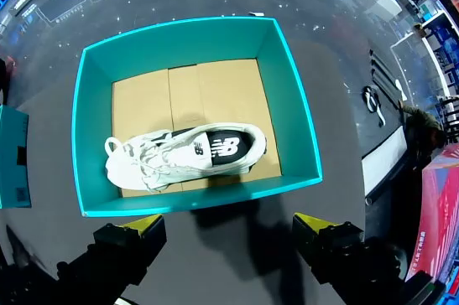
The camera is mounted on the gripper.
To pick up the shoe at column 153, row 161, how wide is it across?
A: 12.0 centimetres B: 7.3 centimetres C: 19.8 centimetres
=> B
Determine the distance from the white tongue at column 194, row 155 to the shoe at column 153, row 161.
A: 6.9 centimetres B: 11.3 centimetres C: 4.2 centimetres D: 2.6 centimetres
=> A
